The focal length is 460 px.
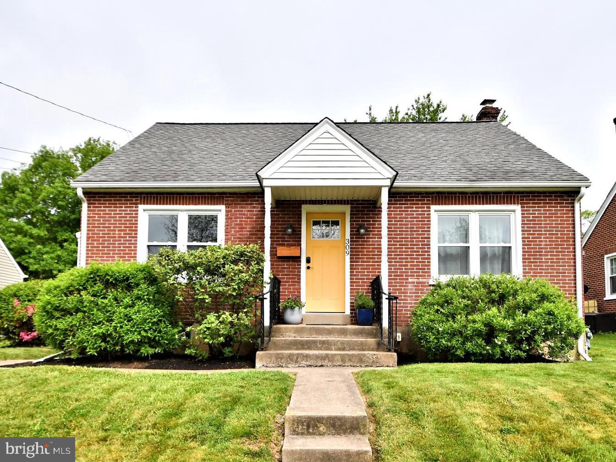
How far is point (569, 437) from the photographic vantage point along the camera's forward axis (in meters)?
4.39

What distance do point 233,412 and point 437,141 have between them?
8775 mm

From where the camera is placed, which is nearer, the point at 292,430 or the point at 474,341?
the point at 292,430

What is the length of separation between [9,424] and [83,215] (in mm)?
5747

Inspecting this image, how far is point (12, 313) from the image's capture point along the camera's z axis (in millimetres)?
12086

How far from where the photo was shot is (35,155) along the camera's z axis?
3684cm

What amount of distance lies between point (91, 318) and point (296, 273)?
398cm

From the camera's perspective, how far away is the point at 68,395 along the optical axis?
5.46 m

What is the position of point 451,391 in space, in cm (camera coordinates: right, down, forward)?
(169, 189, 541)

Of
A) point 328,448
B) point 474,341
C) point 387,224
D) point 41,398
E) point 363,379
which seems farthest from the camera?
point 387,224

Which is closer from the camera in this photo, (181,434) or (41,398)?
(181,434)

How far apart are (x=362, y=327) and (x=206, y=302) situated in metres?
2.87

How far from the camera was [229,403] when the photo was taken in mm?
5109

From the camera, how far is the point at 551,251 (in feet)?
30.7

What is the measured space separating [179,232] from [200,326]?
2523 mm

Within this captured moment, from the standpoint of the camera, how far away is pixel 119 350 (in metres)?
8.03

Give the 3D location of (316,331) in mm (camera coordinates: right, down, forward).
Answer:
(157, 1859, 8516)

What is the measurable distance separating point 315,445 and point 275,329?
4219 millimetres

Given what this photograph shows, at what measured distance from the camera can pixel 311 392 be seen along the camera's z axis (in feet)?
18.3

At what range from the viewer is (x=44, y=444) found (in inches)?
175

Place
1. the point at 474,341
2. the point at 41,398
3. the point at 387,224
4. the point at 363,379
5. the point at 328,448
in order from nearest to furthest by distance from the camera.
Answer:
the point at 328,448 < the point at 41,398 < the point at 363,379 < the point at 474,341 < the point at 387,224

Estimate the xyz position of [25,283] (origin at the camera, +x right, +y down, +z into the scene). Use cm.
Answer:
(-790, 148, 1288)

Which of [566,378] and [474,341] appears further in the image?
[474,341]
